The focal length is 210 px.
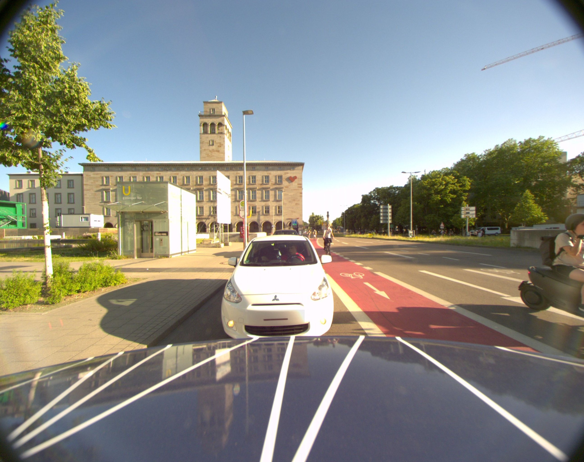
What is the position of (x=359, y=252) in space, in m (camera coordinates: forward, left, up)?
(14.27, -4.60, -1.36)

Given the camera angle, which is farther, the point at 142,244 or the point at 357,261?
the point at 142,244

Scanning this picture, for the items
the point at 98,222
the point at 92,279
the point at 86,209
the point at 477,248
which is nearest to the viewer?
the point at 92,279

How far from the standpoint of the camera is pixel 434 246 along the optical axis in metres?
16.4

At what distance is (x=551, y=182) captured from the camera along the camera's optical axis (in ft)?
166

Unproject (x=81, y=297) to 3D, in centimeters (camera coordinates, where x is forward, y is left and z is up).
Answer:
(480, 495, -151)

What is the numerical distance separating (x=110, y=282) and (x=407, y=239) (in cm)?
2534

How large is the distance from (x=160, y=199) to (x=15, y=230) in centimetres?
5875

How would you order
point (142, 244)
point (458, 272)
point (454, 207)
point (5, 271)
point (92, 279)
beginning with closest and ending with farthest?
point (92, 279), point (458, 272), point (5, 271), point (142, 244), point (454, 207)

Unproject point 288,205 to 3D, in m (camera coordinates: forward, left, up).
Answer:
(56.01, 1.31, 7.63)

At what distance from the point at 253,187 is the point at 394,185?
2038 inches

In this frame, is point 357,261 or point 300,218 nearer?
point 357,261

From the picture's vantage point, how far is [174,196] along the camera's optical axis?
1181cm

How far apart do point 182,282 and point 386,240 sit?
2545cm

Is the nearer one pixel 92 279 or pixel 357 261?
pixel 92 279

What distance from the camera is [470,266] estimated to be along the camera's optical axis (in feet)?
27.4

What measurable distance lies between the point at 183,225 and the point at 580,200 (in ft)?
240

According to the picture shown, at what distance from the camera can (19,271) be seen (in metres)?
8.17

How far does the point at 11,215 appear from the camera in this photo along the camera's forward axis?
44707 millimetres

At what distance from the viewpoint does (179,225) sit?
41.1 feet

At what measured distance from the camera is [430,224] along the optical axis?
54187mm

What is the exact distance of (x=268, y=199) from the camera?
56072 millimetres

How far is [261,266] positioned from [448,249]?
596 inches
